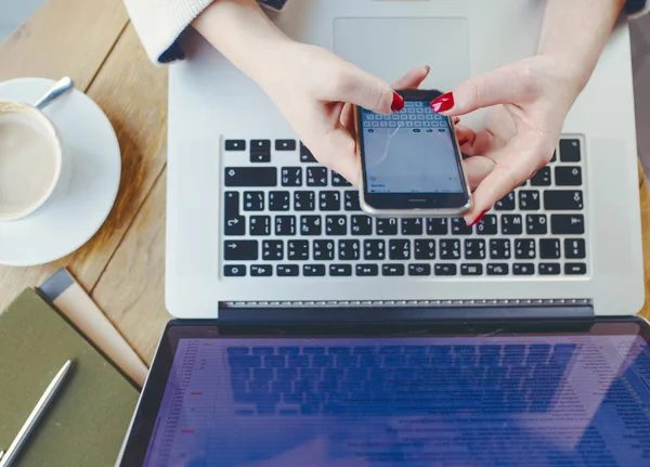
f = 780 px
Operator: Decide: the keyboard key located at x=250, y=177 or the laptop hinge located at x=401, y=313, larger in actual size.
Robot: bigger is the laptop hinge
Operator: How much does the laptop keyboard located at x=364, y=245 measure along its longest side?
Robot: 26.9 cm end to end.
Operator: Not the length, the width: how wide is the smartphone located at x=411, y=161?
Robot: Looks like 7.5 cm.
